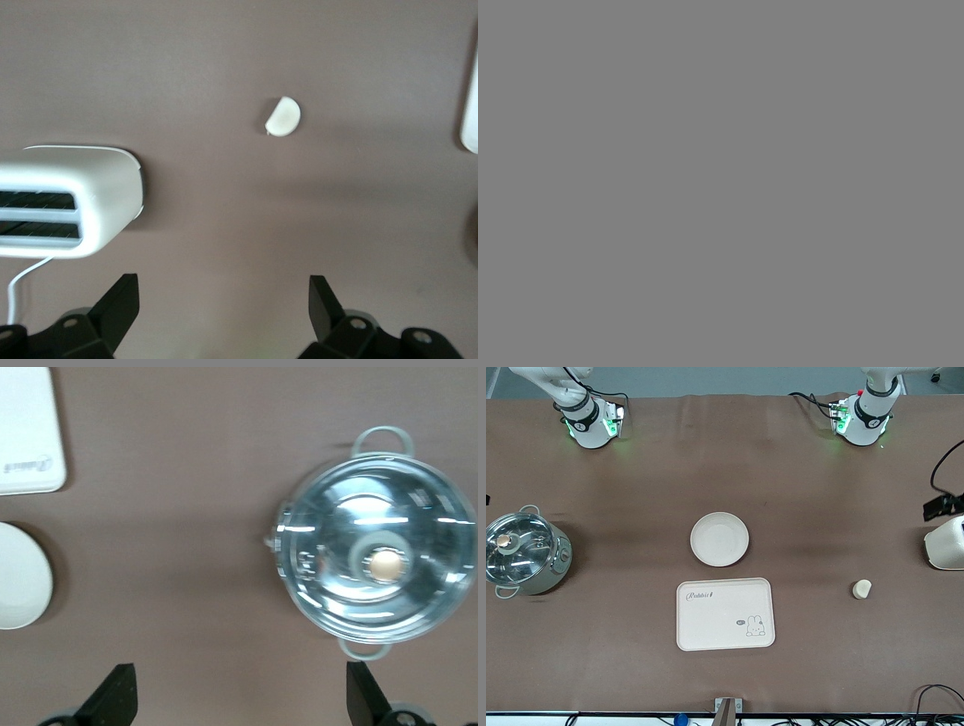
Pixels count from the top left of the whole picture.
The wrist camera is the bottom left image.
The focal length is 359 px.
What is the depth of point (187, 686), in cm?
65.5
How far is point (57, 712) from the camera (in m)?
0.70
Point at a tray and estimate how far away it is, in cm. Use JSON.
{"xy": [9, 426], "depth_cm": 59.3}
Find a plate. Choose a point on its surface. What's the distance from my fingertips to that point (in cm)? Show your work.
Where the fingertips would meet: pixel (241, 668), depth ~ 16.4 cm
Plate: pixel (4, 575), depth ~ 64.7 cm
Forward = object depth - fingertip depth = 64.7 - 16.4 = 48.3 cm
Right of the fingertips ~ -46.5 cm
Down from the fingertips ~ 0.9 cm
Straight-line distance = sqrt(forward**2 + right**2 + down**2) = sqrt(48.3**2 + (-46.5)**2 + 0.9**2) = 67.1 cm
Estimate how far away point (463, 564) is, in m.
0.47
